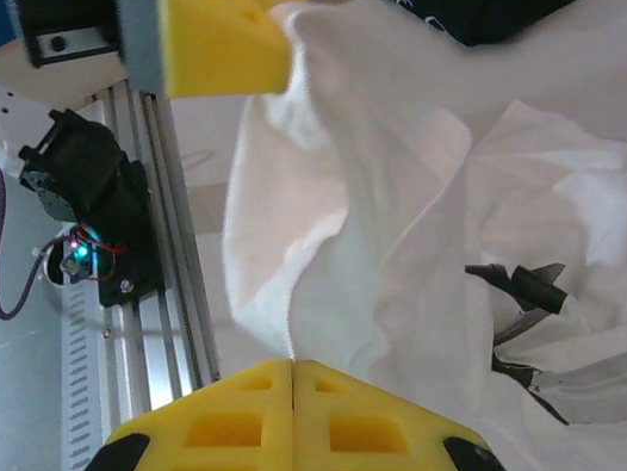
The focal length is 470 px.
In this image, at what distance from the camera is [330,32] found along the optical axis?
12.7cm

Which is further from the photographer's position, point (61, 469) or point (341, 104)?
point (61, 469)

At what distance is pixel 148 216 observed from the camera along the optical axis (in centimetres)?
51.9

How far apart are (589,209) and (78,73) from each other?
0.691 meters

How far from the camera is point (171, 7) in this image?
118 mm

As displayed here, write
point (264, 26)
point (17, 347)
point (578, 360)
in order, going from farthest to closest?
point (17, 347) > point (578, 360) > point (264, 26)

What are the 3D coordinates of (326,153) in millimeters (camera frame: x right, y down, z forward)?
(3, -23, 128)

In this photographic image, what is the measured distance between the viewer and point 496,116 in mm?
477

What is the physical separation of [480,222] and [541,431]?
0.561ft

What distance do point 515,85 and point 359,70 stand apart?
1.394 feet

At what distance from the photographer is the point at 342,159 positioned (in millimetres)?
128

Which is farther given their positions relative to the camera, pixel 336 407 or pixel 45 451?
pixel 45 451

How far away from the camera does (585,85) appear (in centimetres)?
46.8

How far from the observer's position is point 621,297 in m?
0.319

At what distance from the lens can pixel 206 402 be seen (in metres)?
0.073

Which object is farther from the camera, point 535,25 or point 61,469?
point 535,25

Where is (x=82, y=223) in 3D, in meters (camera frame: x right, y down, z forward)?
(-0.234, -0.012, 0.462)

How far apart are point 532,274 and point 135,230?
38.6cm

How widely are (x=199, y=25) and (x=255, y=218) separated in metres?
0.055

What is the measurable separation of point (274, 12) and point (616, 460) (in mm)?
279

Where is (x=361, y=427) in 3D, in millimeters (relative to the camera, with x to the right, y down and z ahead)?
(7, 29, 74)

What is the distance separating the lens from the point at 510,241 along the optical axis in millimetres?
385

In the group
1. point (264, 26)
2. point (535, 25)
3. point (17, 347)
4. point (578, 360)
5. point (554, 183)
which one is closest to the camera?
point (264, 26)
